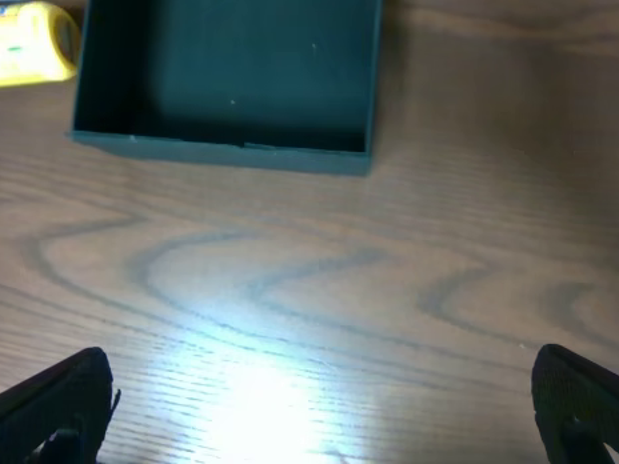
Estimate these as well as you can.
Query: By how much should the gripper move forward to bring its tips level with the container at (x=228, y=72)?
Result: 30.2 cm
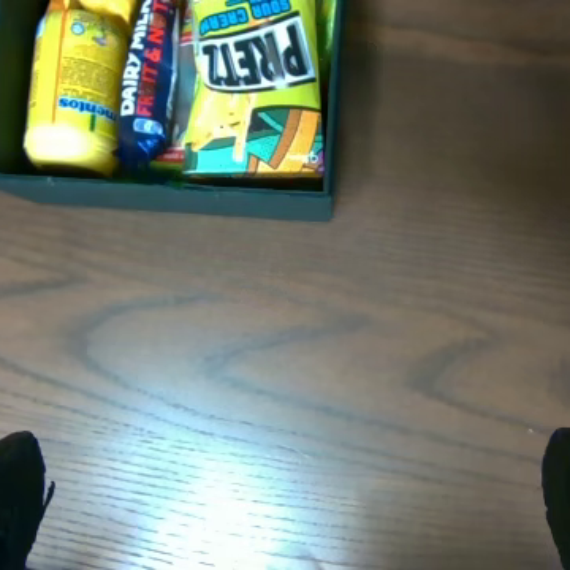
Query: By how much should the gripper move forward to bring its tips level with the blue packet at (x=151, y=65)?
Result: 25.9 cm
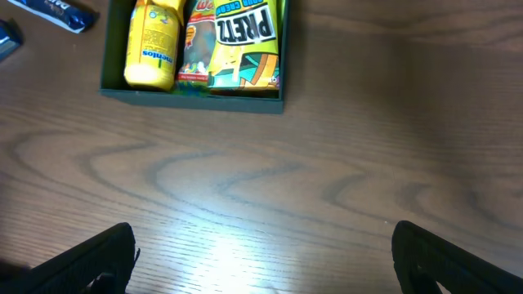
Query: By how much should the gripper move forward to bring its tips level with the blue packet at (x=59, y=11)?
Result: 31.6 cm
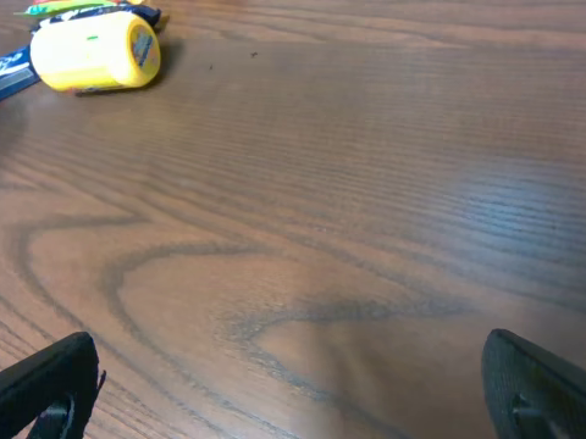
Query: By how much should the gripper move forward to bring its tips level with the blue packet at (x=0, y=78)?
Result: 32.5 cm
